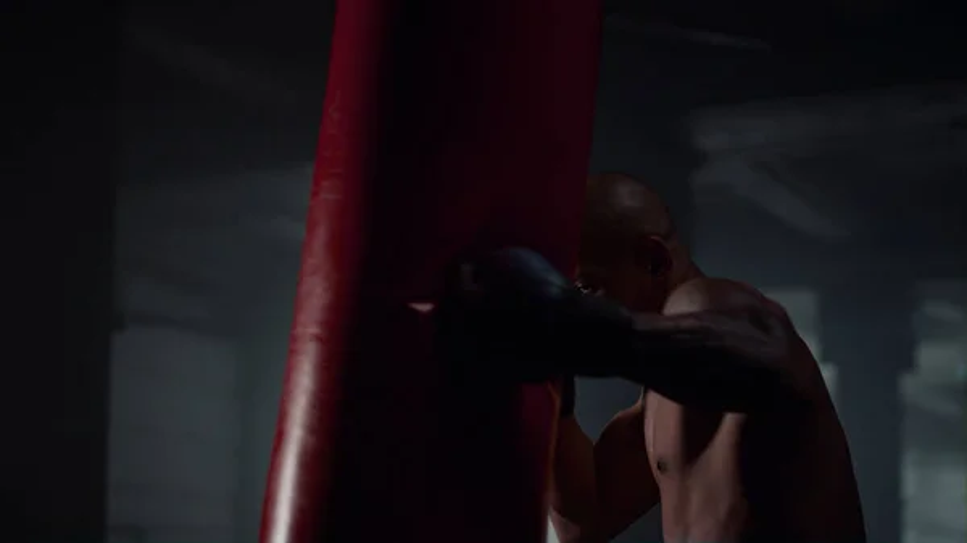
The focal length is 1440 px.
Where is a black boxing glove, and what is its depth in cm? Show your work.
Position in the image: (527, 319)
Opposite edges: (444, 297), (630, 345)
Span in the image = sqrt((630 - 444)**2 + (345 - 297)**2) = 192 px
Real span ~ 29.0 cm
Distance from the camera = focal length * real span / span in the image = 1440 * 29.0 / 192 = 217.5 cm
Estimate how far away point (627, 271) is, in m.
2.720
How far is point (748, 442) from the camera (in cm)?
262.9
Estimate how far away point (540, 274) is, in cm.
216.4
